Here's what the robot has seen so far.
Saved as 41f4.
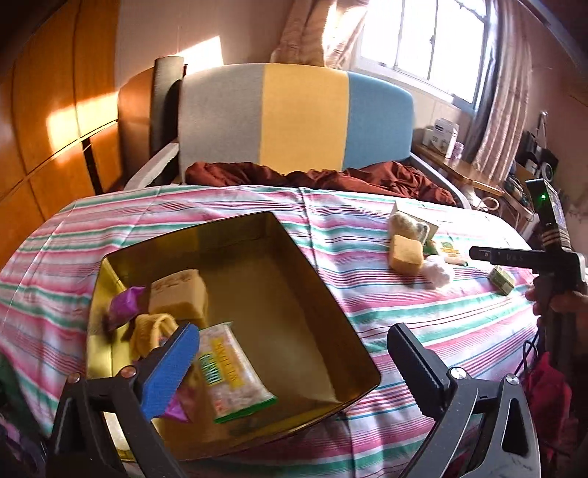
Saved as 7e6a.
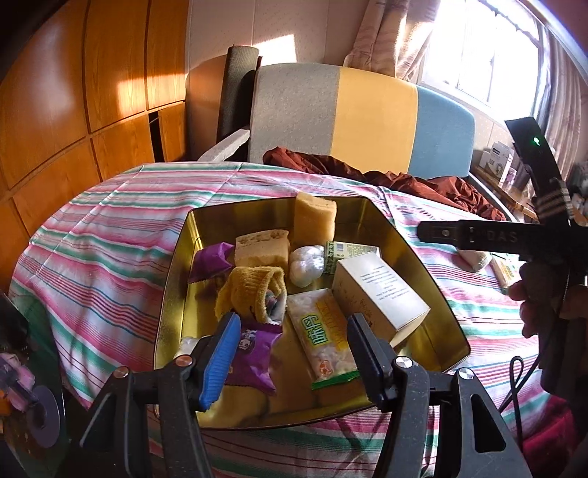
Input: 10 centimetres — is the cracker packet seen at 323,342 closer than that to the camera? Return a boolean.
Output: false
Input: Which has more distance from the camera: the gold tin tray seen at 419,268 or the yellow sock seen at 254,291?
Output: The gold tin tray is deeper.
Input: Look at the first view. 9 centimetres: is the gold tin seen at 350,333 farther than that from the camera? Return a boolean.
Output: true
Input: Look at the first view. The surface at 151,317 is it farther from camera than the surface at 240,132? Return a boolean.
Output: false
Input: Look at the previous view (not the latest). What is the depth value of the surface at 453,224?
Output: About 50 centimetres.
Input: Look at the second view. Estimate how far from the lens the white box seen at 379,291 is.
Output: 20 centimetres or so.
